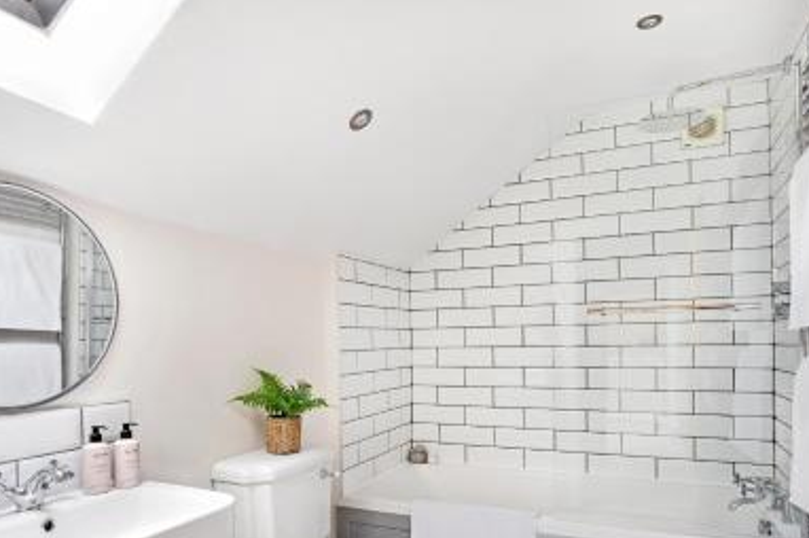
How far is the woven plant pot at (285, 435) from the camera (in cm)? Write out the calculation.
Endpoints: (283, 417), (283, 455)
True size ≈ 15.3 cm
Apparent size = 455 - 417 = 38 px
Focal length ≈ 570 px
Distance from the camera = focal length * true size / apparent size = 570 * 15.3 / 38 = 229.5 cm
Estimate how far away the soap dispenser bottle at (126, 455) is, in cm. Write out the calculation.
Endpoints: (126, 422), (126, 488)
True size ≈ 20.6 cm
Apparent size = 488 - 422 = 66 px
Distance from the camera = focal length * true size / apparent size = 570 * 20.6 / 66 = 177.9 cm
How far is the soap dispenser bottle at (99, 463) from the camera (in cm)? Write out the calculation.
Endpoints: (97, 425), (97, 493)
True size ≈ 20.5 cm
Apparent size = 493 - 425 = 68 px
Distance from the camera = focal length * true size / apparent size = 570 * 20.5 / 68 = 171.8 cm
